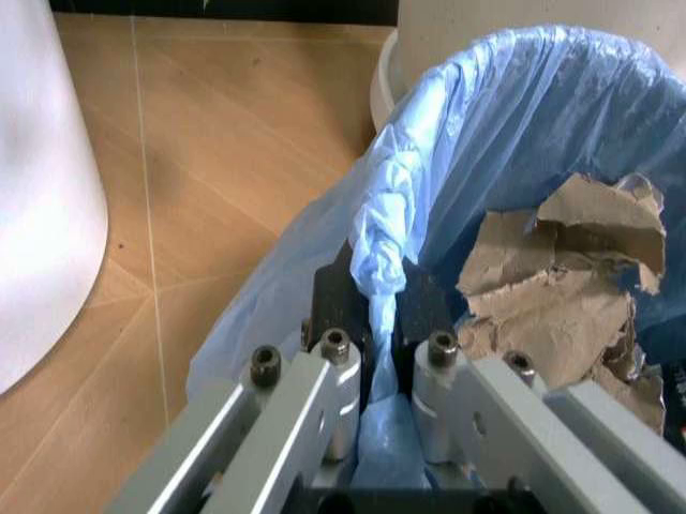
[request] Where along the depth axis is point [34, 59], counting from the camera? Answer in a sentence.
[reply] The image puts point [34, 59] at a depth of 11.1 in.
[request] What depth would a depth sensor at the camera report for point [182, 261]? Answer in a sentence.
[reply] The camera sees point [182, 261] at a depth of 18.4 in.
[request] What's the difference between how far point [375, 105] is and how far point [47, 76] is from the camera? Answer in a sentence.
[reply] The distance from the camera to point [375, 105] exceeds that to point [47, 76] by 11.2 in.
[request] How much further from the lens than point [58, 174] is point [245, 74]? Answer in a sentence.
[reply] The extra depth of point [245, 74] over point [58, 174] is 13.0 in.
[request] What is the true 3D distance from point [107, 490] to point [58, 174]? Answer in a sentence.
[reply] The direct distance between point [107, 490] and point [58, 174] works out to 9.4 in.
